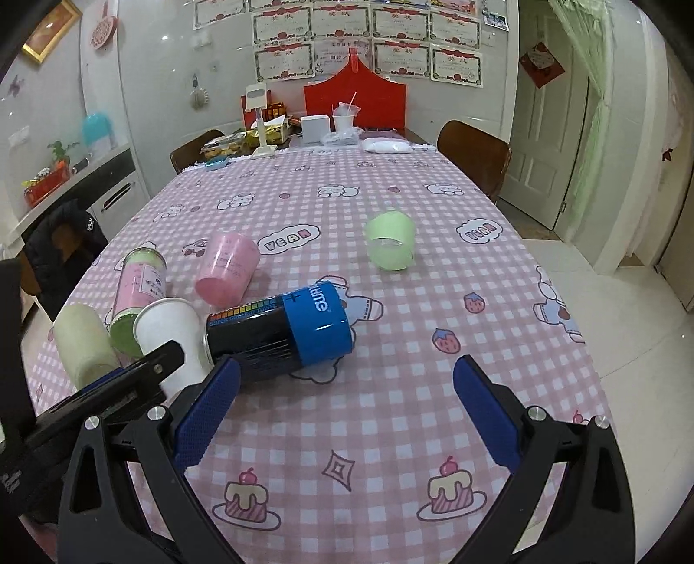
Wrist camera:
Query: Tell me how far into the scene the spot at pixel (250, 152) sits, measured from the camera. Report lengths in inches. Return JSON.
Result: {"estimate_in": 31.1}
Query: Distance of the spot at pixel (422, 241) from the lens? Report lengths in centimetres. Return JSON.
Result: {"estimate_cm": 36.5}
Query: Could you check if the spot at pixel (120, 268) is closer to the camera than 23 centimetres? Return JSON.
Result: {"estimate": false}
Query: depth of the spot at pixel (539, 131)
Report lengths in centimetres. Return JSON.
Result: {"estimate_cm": 144.4}
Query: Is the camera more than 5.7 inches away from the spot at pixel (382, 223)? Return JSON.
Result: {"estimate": true}
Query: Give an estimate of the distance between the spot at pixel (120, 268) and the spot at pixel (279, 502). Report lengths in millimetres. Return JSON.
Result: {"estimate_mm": 457}
